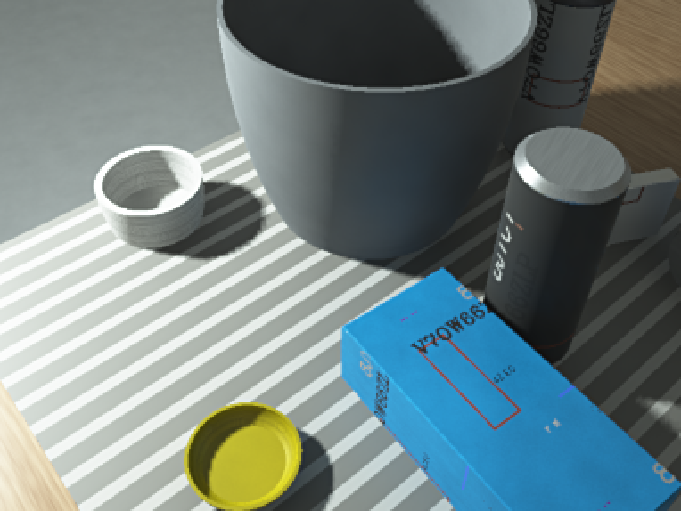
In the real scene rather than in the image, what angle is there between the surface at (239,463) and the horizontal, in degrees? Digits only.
0
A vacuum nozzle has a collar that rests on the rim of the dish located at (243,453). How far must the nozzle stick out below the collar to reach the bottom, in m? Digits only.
0.009
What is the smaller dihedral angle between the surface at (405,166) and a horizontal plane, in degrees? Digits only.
84
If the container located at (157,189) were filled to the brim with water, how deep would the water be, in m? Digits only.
0.030
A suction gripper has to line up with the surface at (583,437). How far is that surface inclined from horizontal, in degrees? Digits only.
0
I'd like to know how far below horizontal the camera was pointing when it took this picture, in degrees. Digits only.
47
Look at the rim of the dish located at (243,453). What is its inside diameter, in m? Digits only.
0.054
